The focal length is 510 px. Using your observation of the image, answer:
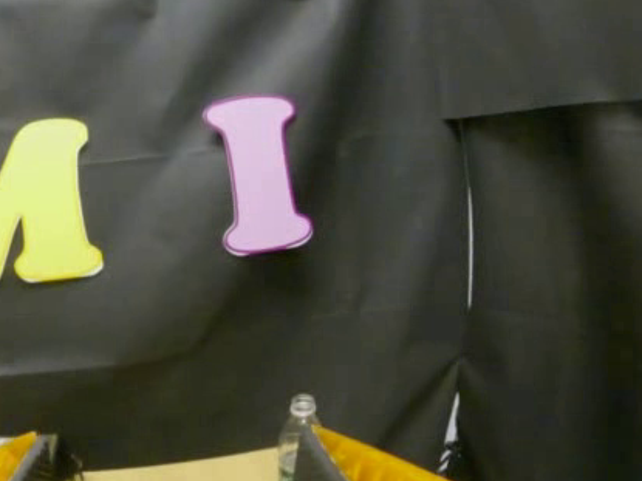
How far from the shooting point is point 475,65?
2.948 feet

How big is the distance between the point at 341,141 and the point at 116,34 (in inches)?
18.31

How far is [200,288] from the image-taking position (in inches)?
31.17

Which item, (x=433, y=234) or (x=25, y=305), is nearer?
(x=25, y=305)

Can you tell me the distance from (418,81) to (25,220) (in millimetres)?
814

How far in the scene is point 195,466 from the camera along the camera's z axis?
0.723 m

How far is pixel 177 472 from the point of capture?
2.303 feet

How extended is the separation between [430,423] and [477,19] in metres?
0.960

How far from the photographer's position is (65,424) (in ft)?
2.300

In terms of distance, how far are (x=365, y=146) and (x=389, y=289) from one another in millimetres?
311

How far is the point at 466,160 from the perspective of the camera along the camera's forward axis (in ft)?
3.251

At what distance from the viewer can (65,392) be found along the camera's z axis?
701 mm

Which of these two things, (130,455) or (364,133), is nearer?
(130,455)

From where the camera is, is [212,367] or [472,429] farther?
[472,429]

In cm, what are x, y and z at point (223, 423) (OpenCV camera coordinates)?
(-15.7, 37.2, 82.4)

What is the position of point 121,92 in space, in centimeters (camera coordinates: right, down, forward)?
(-32.3, -28.9, 75.2)

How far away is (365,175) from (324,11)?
0.375m

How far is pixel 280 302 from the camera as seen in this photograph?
86.3 centimetres

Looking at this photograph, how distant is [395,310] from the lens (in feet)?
3.148

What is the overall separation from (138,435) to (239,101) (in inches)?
26.95

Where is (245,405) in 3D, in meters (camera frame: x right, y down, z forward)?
(-0.122, 0.337, 0.841)
